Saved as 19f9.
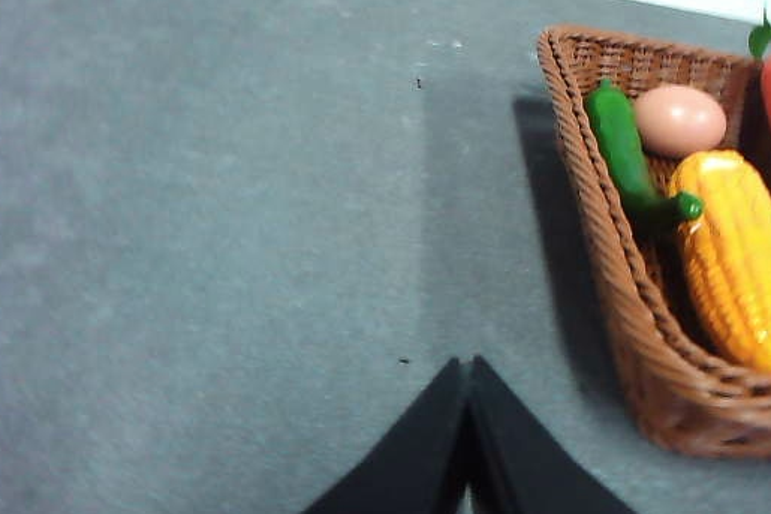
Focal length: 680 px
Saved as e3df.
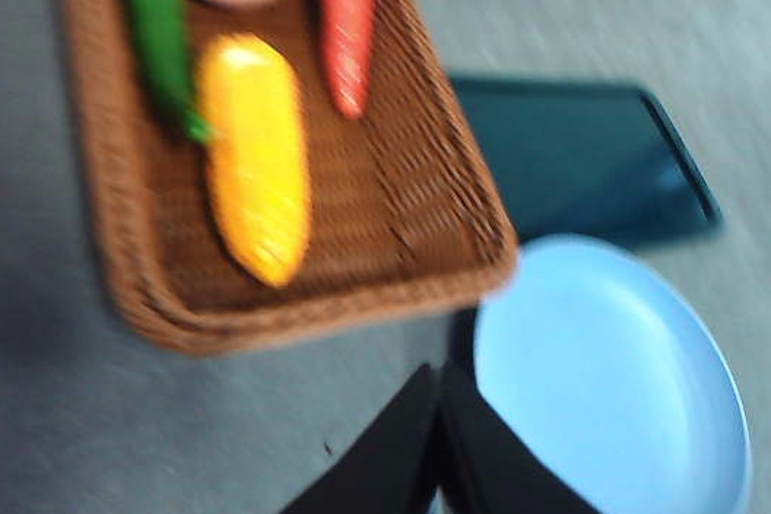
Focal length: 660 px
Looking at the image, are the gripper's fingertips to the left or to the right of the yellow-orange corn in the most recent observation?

right

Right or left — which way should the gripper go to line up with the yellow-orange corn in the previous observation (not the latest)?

right

